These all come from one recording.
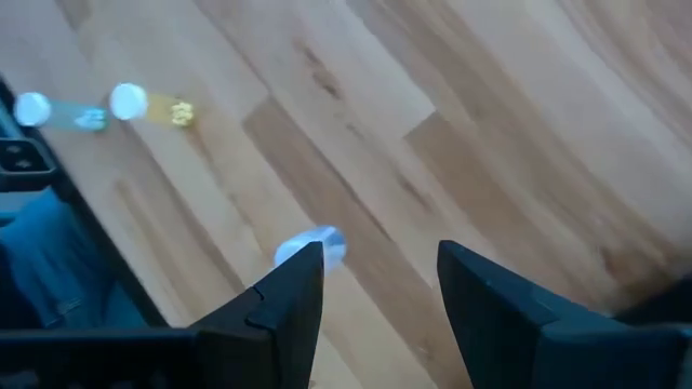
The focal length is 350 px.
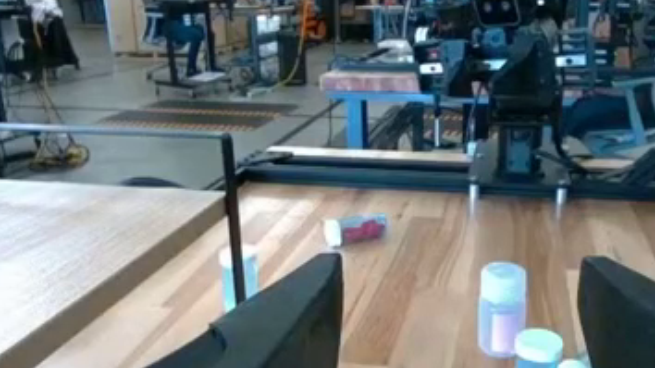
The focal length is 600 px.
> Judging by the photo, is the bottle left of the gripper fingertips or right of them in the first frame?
left
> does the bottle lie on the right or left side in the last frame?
right
